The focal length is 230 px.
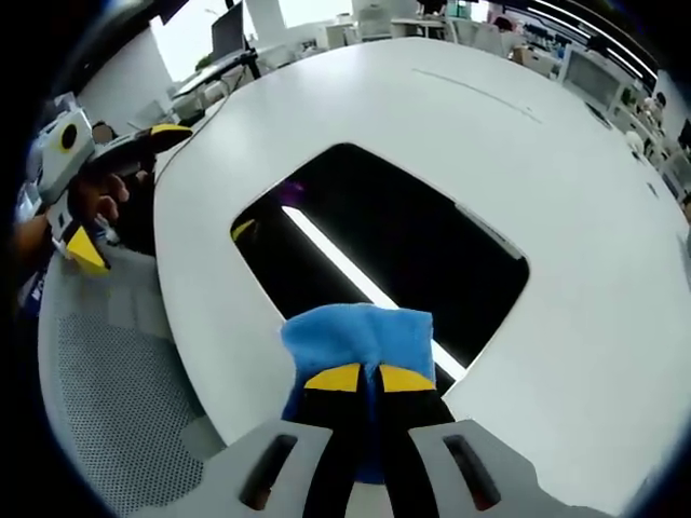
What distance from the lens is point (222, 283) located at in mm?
177

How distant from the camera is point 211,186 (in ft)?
0.81

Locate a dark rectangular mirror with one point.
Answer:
[378, 243]

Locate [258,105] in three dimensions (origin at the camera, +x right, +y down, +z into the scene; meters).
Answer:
(-0.213, -0.331, 0.359)

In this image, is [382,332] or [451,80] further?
[451,80]

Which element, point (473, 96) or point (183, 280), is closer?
point (183, 280)

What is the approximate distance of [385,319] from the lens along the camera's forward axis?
12.7 cm

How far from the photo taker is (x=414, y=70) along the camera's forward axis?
35.9 centimetres

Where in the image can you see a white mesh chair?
(97, 399)

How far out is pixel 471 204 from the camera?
0.18 m

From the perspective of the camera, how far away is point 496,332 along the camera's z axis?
12.7cm

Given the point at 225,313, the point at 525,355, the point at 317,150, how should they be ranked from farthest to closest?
the point at 317,150 > the point at 225,313 > the point at 525,355

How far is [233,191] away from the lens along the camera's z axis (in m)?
0.23

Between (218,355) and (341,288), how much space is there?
0.12m

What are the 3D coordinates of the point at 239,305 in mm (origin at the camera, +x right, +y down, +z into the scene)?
(-99, 35, 165)

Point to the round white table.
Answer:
(561,173)

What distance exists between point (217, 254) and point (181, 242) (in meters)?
0.08

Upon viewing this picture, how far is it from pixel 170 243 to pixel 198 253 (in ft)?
0.23

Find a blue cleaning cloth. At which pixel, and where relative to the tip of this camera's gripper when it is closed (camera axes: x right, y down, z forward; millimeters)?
(358,332), offset (-12, -17, -4)

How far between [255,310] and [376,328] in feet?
0.32

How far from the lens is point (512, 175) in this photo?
192 millimetres
